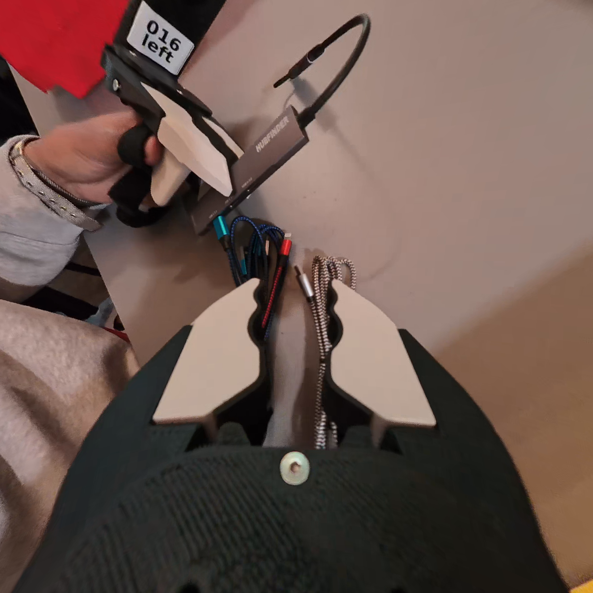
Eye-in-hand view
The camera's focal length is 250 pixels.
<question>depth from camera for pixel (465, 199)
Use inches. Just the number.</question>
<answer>7.2</answer>
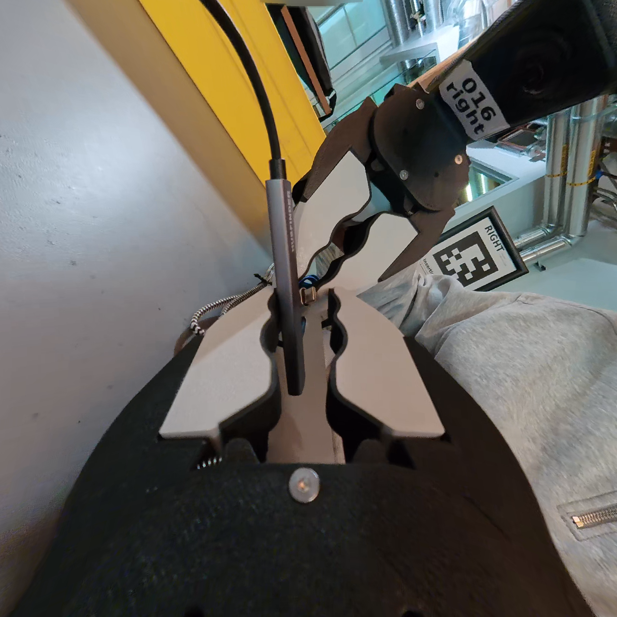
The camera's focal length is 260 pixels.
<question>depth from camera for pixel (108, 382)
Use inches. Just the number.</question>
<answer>3.7</answer>
